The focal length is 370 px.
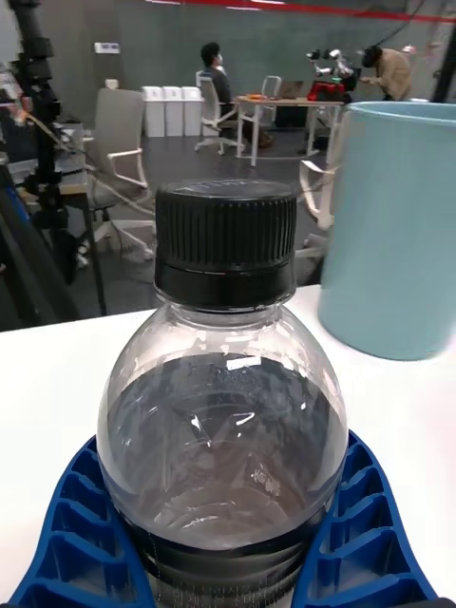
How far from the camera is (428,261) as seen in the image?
316 mm

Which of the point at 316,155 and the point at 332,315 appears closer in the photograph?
the point at 332,315

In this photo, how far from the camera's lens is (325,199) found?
1947 millimetres

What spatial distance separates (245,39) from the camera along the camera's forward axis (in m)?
6.052

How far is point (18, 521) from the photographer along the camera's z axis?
0.231 m

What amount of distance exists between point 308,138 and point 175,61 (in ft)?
8.135

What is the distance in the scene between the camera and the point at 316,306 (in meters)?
0.461

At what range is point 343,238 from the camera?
360 millimetres

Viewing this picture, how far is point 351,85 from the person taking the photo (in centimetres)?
501.2

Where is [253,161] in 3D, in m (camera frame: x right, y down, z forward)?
(0.349, -1.837, 4.743)

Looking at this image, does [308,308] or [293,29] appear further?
[293,29]

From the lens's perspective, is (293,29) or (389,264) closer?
(389,264)

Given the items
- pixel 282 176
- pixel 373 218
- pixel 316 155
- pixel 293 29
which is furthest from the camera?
pixel 293 29

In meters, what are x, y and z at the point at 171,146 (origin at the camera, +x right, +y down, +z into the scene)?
(-0.857, -2.508, 5.849)

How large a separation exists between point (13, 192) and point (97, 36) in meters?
6.265

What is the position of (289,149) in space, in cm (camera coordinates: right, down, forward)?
(94.6, -232.9, 553.1)

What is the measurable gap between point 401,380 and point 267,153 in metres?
5.356

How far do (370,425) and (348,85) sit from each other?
583.9 cm

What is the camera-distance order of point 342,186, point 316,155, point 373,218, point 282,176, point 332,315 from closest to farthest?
point 373,218 → point 342,186 → point 332,315 → point 282,176 → point 316,155

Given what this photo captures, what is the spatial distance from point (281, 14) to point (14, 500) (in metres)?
7.675

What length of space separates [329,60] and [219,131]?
1.760 metres

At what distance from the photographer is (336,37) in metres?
6.448

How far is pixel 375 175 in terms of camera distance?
1.006 ft
